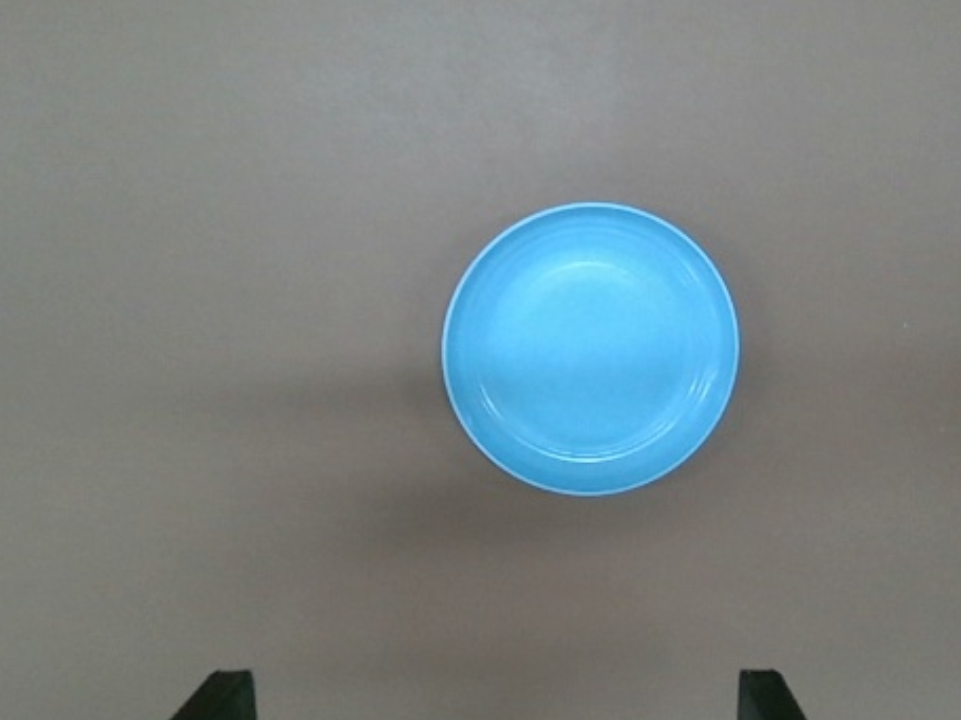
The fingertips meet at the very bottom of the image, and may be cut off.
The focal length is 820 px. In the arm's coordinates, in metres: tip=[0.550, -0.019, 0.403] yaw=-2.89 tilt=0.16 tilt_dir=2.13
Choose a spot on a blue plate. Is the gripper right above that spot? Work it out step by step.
Blue plate: pixel (590, 349)
Where the gripper would land: (506, 331)
Gap right in the picture ≈ 0.057 m
Gap up in the picture ≈ -0.015 m
Picture right, in the arm's axes = (cos(yaw), sin(yaw)) = (cos(-2.89), sin(-2.89)) = (-0.969, -0.249)
Picture up, in the arm's axes = (-sin(yaw), cos(yaw)) = (0.249, -0.969)
Move = gap right × picture right + gap up × picture up = 0.057 × (-0.969, -0.249) + (-0.015) × (0.249, -0.969) = (-0.059, 0.000) m
Target = tip + move = (0.550, -0.019) + (-0.059, 0.000) = (0.491, -0.019) m
Length of the move = √((-0.059)² + 0.000²) = 0.059 m
Lined up (within 0.02 m)? 0.059 ≥ 0.02, so no
